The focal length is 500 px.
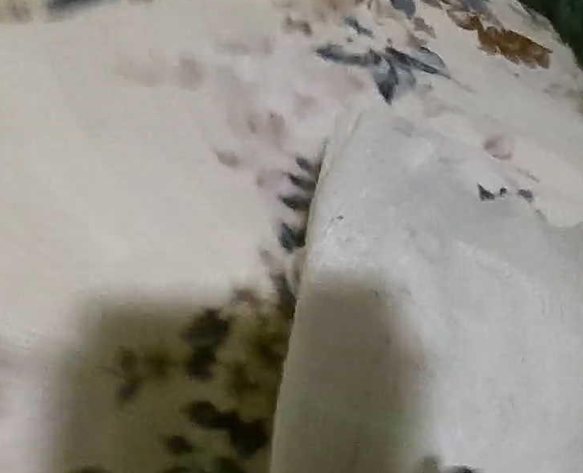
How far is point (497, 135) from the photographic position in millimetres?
311

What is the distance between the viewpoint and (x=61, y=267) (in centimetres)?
16.6

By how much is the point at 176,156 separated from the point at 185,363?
95 millimetres

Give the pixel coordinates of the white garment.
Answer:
[496, 346]

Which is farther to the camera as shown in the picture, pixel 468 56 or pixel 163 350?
pixel 468 56

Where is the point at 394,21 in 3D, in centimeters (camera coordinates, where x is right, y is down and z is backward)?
(8.2, -17.7, -36.8)

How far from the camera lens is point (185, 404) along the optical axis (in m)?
0.153

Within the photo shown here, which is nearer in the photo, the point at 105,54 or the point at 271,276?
the point at 271,276

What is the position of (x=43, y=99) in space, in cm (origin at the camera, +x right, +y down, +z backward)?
(-12.0, -7.4, -21.9)

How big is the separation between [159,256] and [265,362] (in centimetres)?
5.6

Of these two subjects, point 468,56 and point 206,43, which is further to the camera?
point 468,56

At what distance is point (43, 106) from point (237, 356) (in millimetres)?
156

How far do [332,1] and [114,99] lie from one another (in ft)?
0.700

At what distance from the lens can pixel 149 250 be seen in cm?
18.0

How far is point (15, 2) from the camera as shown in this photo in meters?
0.276

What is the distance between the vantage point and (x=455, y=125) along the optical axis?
297mm

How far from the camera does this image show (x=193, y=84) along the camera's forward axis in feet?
0.819

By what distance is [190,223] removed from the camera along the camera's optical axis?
0.193 metres
